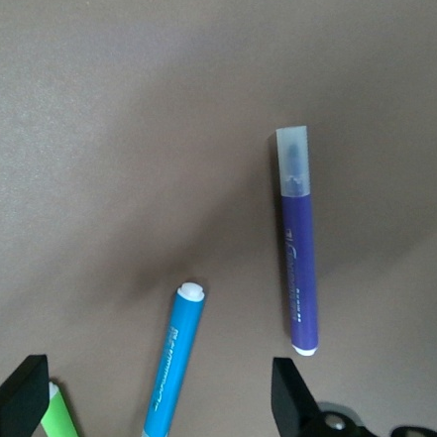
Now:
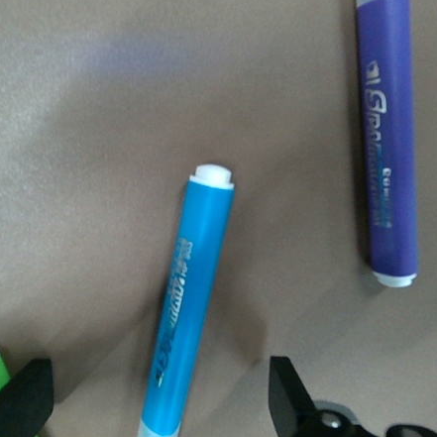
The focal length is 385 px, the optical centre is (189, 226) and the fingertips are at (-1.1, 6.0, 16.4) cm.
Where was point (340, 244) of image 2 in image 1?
[271, 318]
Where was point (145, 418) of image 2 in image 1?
[145, 429]
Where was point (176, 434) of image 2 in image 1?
out of view
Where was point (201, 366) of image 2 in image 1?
[182, 396]
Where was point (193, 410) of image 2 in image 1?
[175, 422]
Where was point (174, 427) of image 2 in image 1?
[164, 435]
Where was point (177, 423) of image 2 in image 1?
[166, 432]
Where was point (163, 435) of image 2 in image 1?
out of view
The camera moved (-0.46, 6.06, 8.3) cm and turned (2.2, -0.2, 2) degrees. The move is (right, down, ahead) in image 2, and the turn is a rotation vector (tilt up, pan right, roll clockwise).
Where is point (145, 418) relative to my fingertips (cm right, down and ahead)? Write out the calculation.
In image 1: (145, 429)
Lens distortion: small
Corrected for the turn = (145, 429) rotated by (-2.2, 0.2, -2) degrees = (153, 450)
Shift in y = 450 - 418 = 32 px
Pixels from centre = 450 - 226 = 224 px
Depth = (focal length * move down - pixels from centre * move ahead) / shift = (385 * 6.06 - 224 * 8.3) / 32 = (2333.1 - 1859.2) / 32 = 473.9 / 32 = 14.8 cm
Right of the camera = (x - centre x) * depth / focal length = (145 - 189) * 14.8 / 385 = -1.7 cm
Down from the camera = (y - centre y) * depth / focal length = (418 - 226) * 14.8 / 385 = 7.4 cm
From the fingertips = (right, down, depth) - fingertips = (-1.7, 7.4, 14.8) - (-1.1, 6.0, 16.4) = (-0.6, 1.4, -1.6) cm
Would closing now pinch that exact spot? maybe
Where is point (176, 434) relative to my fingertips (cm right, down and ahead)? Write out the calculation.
In image 1: out of view, so can't triangulate
Estimated depth ~ 14.9 cm
Right of the camera = (x - centre x) * depth / focal length = (176 - 189) * 14.9 / 385 = -0.5 cm
Down from the camera = (y - centre y) * depth / focal length = (434 - 226) * 14.9 / 385 = 8.0 cm
From the fingertips = (right, down, depth) - fingertips = (-0.5, 8.0, 14.9) - (-1.1, 6.0, 16.4) = (0.6, 2.0, -1.5) cm
Would closing now pinch that exact spot? no
